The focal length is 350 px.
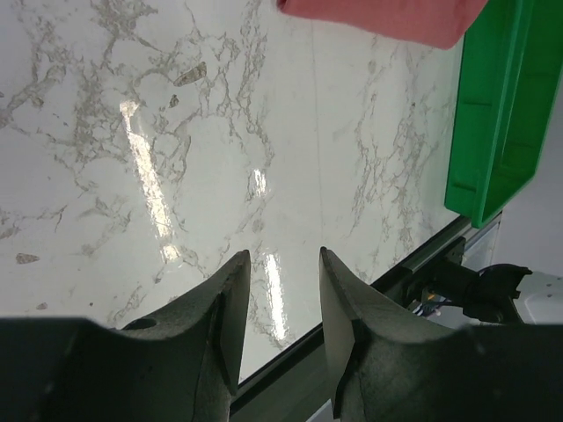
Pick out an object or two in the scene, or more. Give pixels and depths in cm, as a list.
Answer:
- tray (497, 114): 43.3 cm

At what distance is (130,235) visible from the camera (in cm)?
23.2

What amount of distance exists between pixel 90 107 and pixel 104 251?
0.296 ft

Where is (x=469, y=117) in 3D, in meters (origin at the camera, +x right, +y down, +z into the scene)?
(0.252, -0.131, 0.471)

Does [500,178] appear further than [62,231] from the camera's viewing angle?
Yes

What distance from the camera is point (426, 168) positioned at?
48.0cm

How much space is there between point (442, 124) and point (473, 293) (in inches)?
10.60

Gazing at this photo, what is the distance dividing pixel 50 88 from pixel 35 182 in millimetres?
51

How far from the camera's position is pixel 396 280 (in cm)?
52.3

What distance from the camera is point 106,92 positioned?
19.7cm

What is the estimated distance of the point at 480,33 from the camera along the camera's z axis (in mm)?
420

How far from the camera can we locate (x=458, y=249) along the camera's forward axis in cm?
63.7

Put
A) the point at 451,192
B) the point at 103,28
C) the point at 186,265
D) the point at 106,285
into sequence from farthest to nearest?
the point at 451,192, the point at 186,265, the point at 106,285, the point at 103,28

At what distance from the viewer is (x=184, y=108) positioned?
9.05 inches

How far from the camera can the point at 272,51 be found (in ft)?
0.86

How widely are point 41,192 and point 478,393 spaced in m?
0.22

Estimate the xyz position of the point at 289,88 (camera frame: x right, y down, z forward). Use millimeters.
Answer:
(3, -102, 283)

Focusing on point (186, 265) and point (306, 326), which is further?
point (306, 326)
